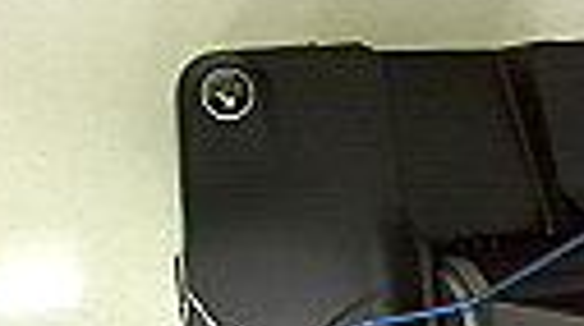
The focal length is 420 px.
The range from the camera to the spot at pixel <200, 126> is 43.4 cm.
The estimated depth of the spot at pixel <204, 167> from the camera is 42.8 cm.
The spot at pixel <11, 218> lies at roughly 67.8 cm from the camera.
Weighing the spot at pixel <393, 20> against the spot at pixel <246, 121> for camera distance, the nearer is the spot at pixel <246, 121>.
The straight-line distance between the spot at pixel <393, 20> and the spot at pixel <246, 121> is 45.7 cm.
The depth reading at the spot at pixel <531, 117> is 49.0 cm.
